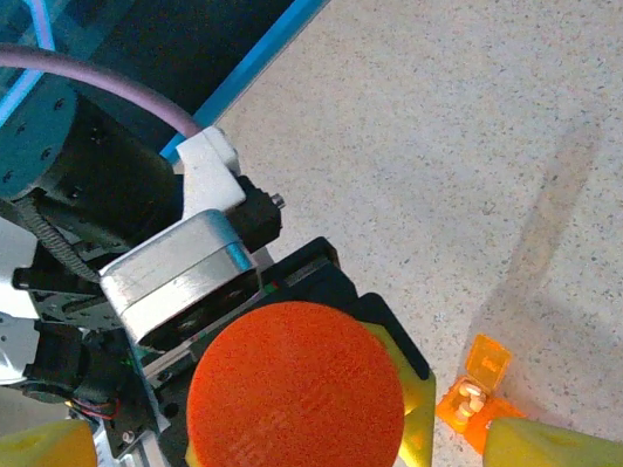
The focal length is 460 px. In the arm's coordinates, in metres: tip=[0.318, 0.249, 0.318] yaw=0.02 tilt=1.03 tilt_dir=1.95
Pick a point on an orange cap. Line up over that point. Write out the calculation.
Orange cap: pixel (296, 412)
Where the gripper would land: (297, 443)
Error right in the picture ≈ 0.000 m
Error up in the picture ≈ 0.006 m
Picture right, in the arm's axes = (cos(yaw), sin(yaw)) = (cos(0.02), sin(0.02)) = (1.000, 0.020)
Picture up, in the arm's axes = (-sin(yaw), cos(yaw)) = (-0.020, 1.000)
Move = error right × picture right + error up × picture up = 0.000 × (1.000, 0.020) + 0.006 × (-0.020, 1.000) = (0.000, 0.006) m
New position = tip + move = (0.318, 0.249) + (0.000, 0.006) = (0.318, 0.255) m
Distance to move = √(0.000² + 0.006²) = 0.006 m
Lined up already (within 0.02 m)? 0.006 < 0.02, so yes
